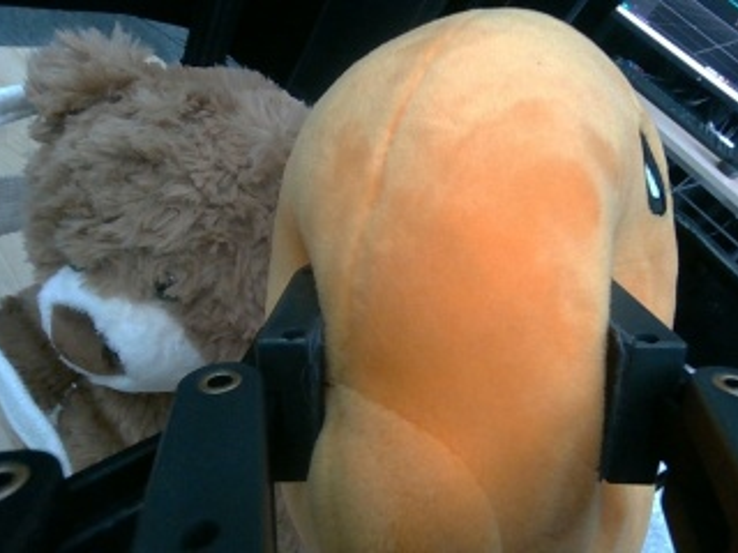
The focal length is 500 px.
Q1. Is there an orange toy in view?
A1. yes

